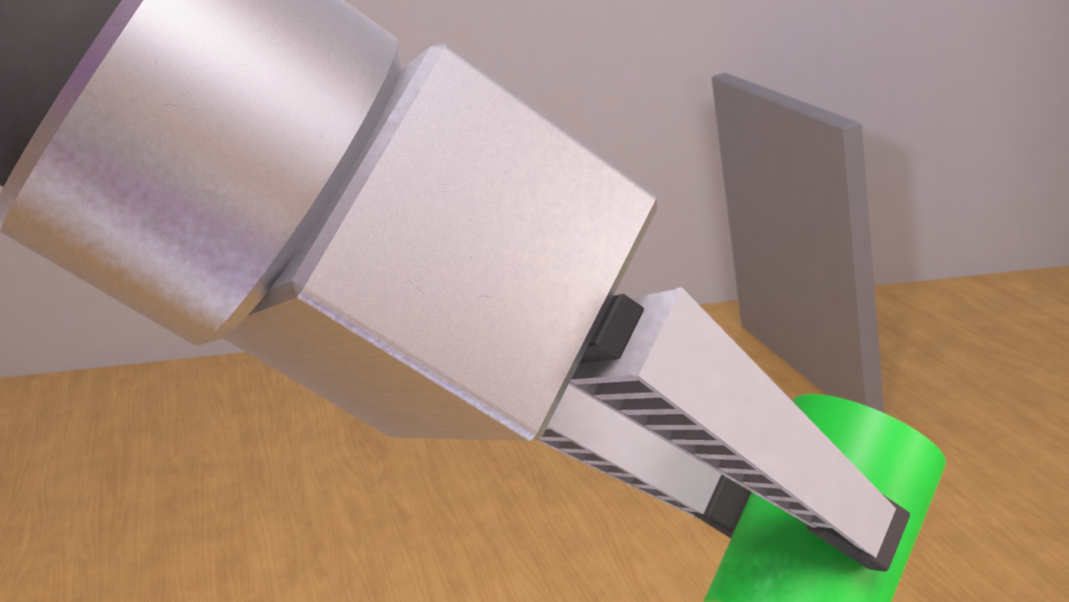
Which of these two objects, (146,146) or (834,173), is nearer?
(146,146)

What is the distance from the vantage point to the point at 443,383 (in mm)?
222

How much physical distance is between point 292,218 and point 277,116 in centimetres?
1.8

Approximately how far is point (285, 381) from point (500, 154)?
2.40 meters

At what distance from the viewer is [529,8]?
2.38m

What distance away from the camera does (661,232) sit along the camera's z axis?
2.52 meters

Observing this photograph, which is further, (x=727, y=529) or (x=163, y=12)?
(x=727, y=529)

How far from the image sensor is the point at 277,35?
22.2cm

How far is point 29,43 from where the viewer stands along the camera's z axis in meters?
0.21

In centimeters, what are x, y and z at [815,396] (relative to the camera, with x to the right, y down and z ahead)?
(6.7, 2.3, 30.2)

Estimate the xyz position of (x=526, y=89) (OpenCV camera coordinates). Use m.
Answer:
(-0.016, -0.410, 2.444)

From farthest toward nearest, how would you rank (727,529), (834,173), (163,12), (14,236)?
1. (834,173)
2. (727,529)
3. (14,236)
4. (163,12)

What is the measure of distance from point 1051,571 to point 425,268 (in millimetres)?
1563

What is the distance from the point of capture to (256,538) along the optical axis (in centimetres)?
200.4

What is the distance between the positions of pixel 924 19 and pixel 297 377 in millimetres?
2210

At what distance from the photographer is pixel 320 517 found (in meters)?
2.03

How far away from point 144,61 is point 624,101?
2.26 meters

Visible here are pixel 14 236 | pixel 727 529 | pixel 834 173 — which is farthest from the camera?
pixel 834 173

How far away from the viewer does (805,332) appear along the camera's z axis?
2133 millimetres

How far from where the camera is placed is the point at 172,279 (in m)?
0.23

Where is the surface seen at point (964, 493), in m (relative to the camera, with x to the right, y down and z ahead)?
(0.607, 0.272, 1.781)

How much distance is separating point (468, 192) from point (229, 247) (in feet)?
0.14
